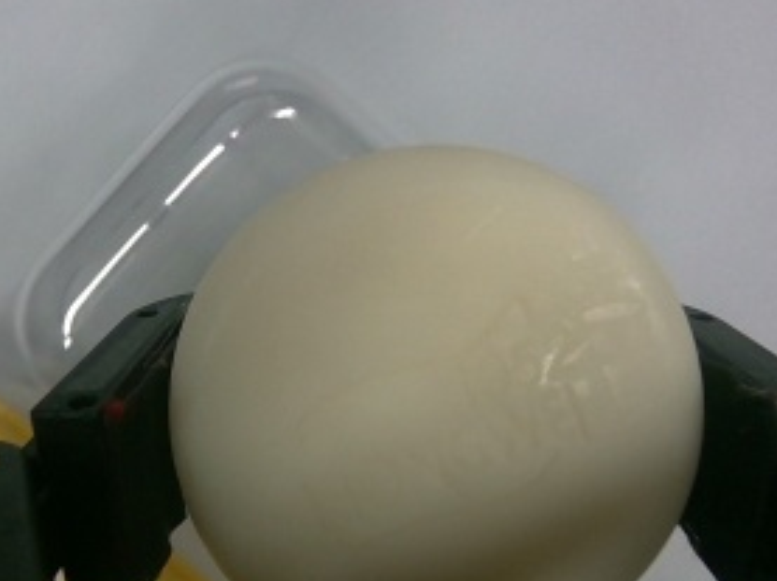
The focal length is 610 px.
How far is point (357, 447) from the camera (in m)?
0.069
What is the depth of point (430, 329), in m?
0.069
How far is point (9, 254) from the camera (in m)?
0.159
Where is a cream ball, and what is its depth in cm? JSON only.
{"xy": [436, 394], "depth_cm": 6.9}
